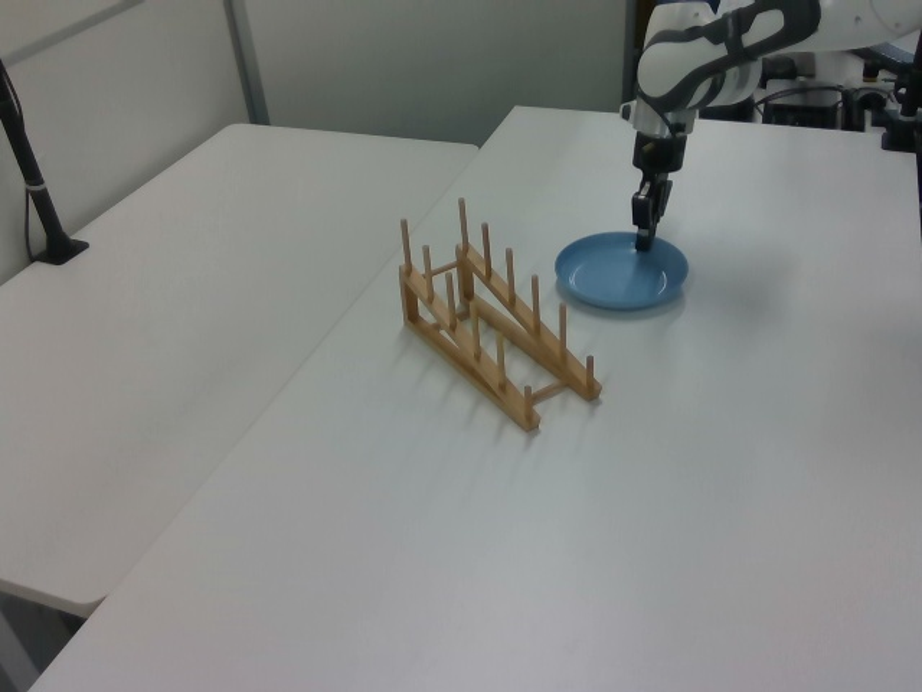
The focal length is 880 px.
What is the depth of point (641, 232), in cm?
136.6
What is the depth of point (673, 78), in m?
1.121
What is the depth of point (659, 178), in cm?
132.3
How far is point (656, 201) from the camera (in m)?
1.342
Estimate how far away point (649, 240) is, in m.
1.373
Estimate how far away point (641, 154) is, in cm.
131.0
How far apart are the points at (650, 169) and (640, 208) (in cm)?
5.9
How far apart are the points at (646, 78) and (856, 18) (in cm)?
26.3
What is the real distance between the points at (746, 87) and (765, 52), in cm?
14.9
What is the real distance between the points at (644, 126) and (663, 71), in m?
0.162
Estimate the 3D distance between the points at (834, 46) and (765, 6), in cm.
9.2
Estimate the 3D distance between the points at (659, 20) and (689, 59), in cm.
15.8
